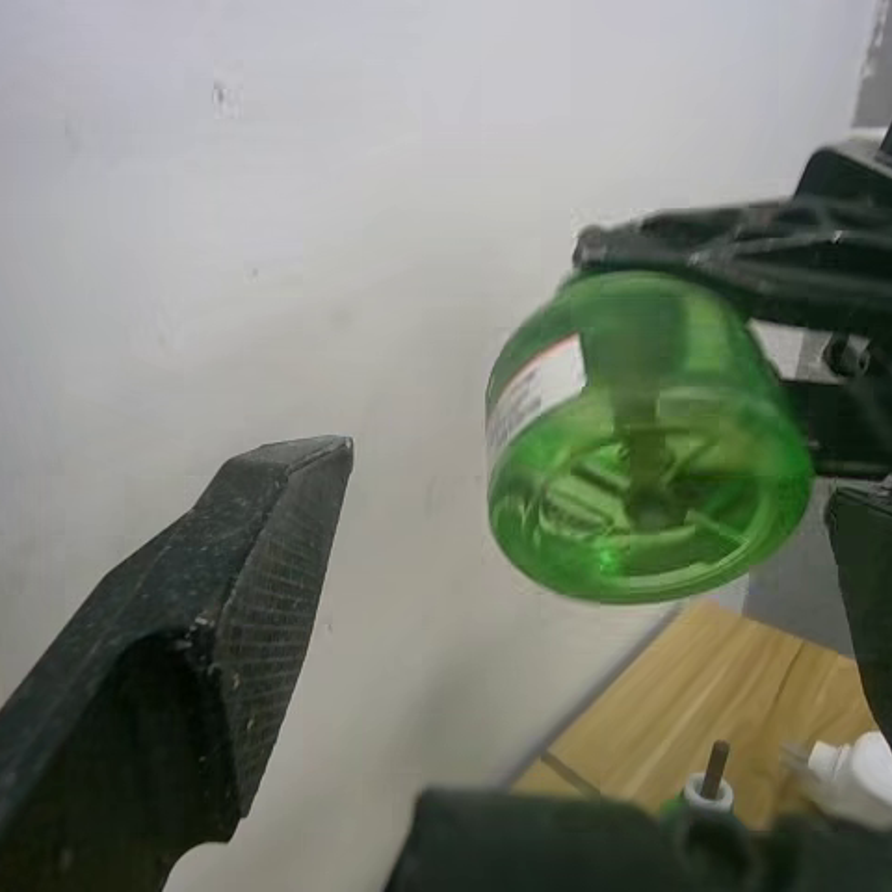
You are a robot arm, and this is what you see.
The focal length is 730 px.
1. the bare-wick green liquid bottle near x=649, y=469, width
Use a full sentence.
To fit around the bare-wick green liquid bottle near x=649, y=469, the fingers should spread 1.8 inches.
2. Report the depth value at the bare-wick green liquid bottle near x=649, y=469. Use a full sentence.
From the viewpoint of this photo, the bare-wick green liquid bottle near x=649, y=469 is 4.1 inches away.
